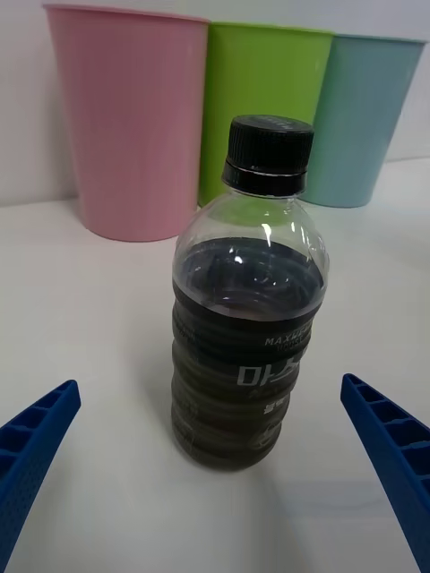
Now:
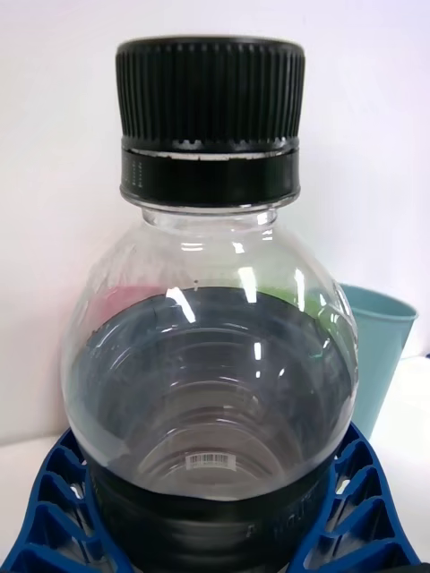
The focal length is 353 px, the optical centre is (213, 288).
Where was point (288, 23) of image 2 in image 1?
out of view
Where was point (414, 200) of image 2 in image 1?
out of view
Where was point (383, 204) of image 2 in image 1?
out of view
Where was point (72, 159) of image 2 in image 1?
out of view
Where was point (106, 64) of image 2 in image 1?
out of view
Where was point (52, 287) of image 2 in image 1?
[20, 14]
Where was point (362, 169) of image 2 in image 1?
out of view
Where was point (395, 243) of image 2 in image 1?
out of view
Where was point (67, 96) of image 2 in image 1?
out of view
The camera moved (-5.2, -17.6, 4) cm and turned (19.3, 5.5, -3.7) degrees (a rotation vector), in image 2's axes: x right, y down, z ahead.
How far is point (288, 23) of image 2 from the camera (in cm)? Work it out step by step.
Same point in image 1: out of view, so can't triangulate
Depth ≈ 44.6 cm
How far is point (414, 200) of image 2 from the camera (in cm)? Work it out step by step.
Same point in image 1: out of view, so can't triangulate
Depth ≈ 68.7 cm
